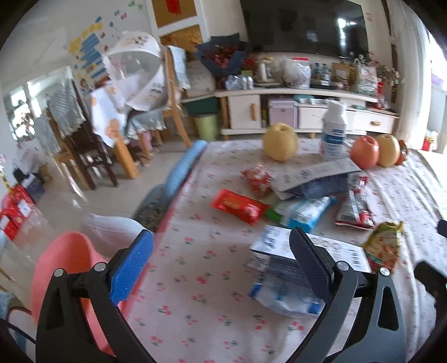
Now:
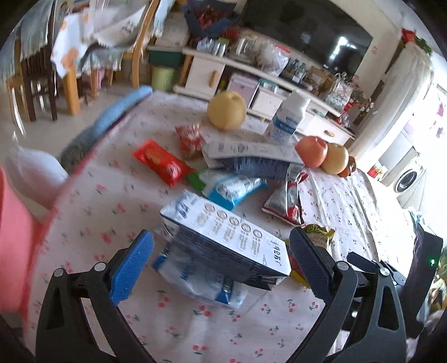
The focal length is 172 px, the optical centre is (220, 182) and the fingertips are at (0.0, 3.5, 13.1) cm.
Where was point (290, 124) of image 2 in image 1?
[338, 134]
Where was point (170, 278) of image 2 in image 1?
[266, 302]
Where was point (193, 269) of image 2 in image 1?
[286, 290]
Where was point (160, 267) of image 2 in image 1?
[256, 295]
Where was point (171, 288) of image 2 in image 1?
[268, 311]
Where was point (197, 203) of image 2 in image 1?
[280, 234]
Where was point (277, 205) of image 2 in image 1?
[348, 215]
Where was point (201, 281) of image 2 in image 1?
[294, 299]
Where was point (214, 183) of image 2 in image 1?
[289, 212]
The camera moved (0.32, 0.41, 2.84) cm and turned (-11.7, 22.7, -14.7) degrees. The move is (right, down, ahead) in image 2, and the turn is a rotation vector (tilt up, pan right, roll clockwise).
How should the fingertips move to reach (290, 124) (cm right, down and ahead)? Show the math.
Same point in image 1: (338, 134)
Lens distortion: too large to triangulate
Depth by eye ≈ 30.4 cm
Right of the camera ≈ 13.7 cm
Down from the camera ≈ -11.3 cm
From the fingertips = (right, down, depth) − fingertips = (13.7, -11.3, 30.4) − (0.0, 3.5, 13.1) = (13.7, -14.8, 17.3) cm
Between the fingers? no
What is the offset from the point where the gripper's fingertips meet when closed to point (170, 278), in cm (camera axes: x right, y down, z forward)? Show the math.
Same point in image 1: (266, 302)
Lens distortion: too large to triangulate
Depth by eye ≈ 12.8 cm
Right of the camera ≈ -4.4 cm
Down from the camera ≈ 8.4 cm
From the fingertips = (right, down, depth) − fingertips = (-4.4, 8.4, 12.8) − (0.0, 3.5, 13.1) = (-4.4, 4.9, -0.3) cm
Between the fingers? no
